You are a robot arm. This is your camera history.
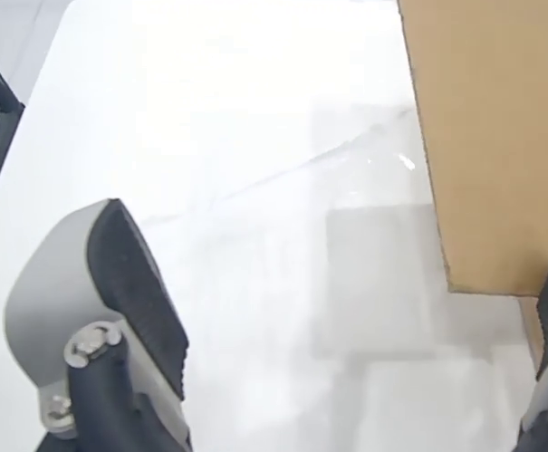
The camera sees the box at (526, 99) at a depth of 16 centimetres.
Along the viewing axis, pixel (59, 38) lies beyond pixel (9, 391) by 16 centimetres.
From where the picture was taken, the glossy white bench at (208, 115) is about 39 centimetres away.
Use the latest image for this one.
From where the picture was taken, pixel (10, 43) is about 139 centimetres away.
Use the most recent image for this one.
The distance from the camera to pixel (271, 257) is 32 centimetres.
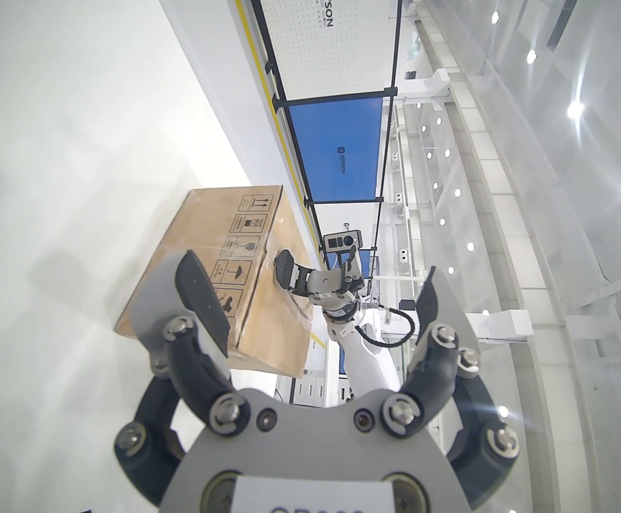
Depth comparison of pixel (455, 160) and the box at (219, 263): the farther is pixel (455, 160).
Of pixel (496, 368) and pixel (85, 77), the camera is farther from pixel (496, 368).
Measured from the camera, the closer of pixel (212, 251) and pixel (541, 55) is pixel (212, 251).
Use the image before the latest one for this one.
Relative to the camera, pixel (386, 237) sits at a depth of 32 centimetres.
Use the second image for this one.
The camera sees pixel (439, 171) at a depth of 681 centimetres.
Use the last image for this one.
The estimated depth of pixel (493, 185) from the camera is 495 centimetres.
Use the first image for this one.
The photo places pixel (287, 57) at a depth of 42 centimetres.
